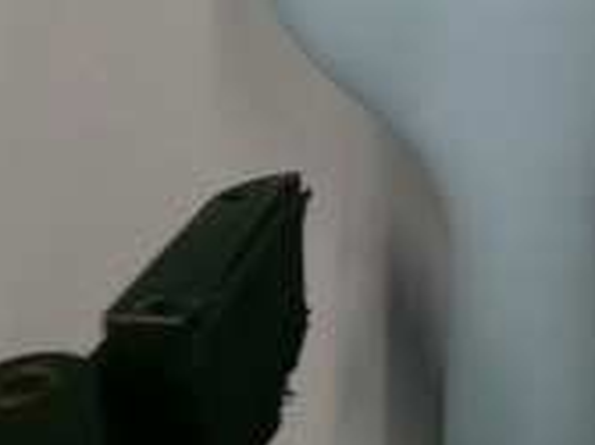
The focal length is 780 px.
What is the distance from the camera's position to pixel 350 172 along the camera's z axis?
128mm

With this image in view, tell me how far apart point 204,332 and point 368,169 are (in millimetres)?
65

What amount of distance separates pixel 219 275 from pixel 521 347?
38 millimetres

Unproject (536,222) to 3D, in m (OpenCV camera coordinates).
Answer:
(0.028, 0.000, 0.089)

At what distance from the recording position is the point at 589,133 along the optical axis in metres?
0.09

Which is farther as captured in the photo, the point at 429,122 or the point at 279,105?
the point at 279,105

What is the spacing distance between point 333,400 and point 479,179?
48 mm

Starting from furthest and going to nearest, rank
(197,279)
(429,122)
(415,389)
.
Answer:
(415,389) > (429,122) > (197,279)

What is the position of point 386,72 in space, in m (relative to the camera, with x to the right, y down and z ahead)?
(0.011, -0.019, 0.096)

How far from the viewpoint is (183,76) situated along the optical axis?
0.14 meters

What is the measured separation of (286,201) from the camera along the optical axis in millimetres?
89

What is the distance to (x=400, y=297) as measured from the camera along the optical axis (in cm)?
12.3

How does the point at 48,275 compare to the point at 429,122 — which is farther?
the point at 48,275

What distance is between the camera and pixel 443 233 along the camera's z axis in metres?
0.12

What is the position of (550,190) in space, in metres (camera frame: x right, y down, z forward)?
(0.030, -0.004, 0.089)

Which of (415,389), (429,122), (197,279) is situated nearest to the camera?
(197,279)

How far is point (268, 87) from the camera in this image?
0.437 ft

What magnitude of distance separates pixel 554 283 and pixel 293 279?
0.03 meters

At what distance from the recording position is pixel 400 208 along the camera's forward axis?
12.5cm

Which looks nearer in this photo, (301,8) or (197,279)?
(197,279)

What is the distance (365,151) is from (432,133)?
0.111 feet

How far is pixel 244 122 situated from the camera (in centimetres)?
13.3

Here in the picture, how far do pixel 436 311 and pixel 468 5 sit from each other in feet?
0.17
